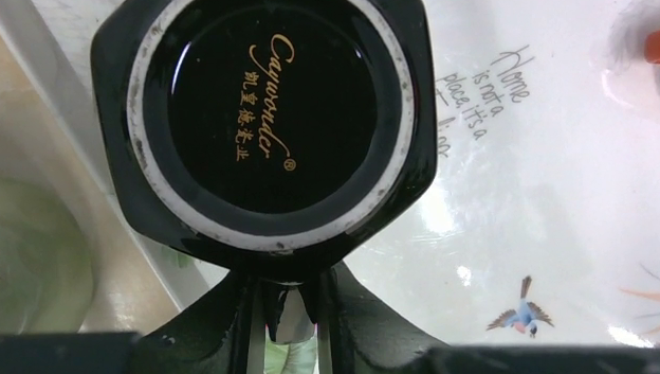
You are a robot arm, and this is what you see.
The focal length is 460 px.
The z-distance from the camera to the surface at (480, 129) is 20.2 centimeters.
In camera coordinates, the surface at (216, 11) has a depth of 8.8 centimeters.
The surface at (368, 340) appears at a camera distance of 7.4 centimeters.
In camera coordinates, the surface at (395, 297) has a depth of 21.0 centimeters.
